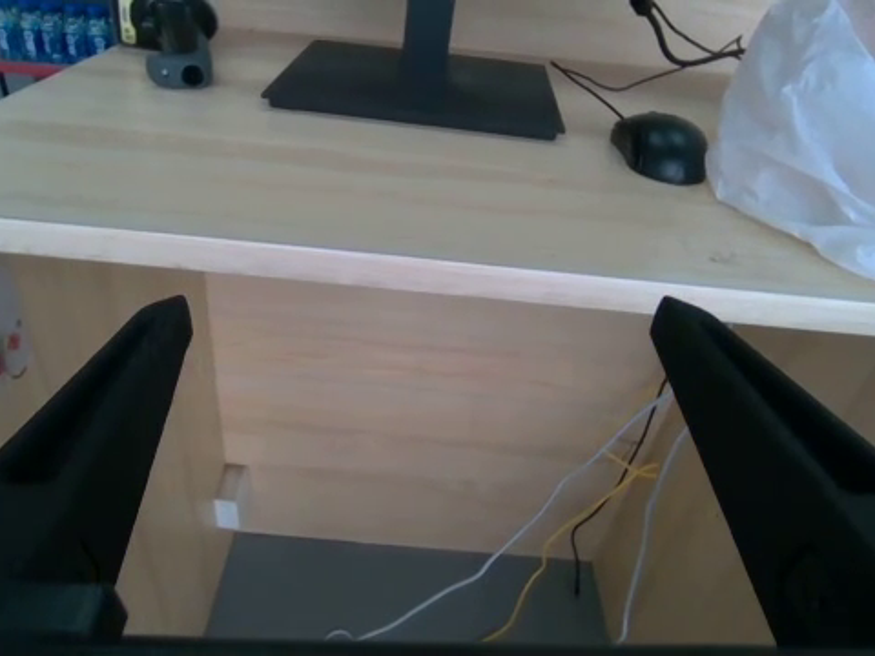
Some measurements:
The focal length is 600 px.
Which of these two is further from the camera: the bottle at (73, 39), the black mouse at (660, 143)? bottle
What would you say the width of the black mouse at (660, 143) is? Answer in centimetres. 6.0
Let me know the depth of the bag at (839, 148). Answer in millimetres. 308
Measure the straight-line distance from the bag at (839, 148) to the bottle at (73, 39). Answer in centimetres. 137.7
